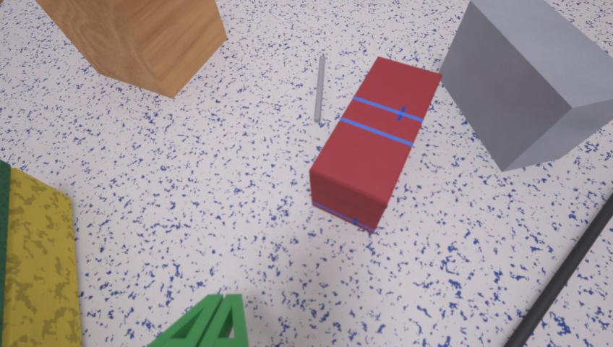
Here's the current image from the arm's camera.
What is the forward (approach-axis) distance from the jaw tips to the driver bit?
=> approximately 0.089 m
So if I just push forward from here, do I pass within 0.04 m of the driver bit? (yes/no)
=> no
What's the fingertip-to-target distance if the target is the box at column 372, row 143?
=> approximately 0.075 m
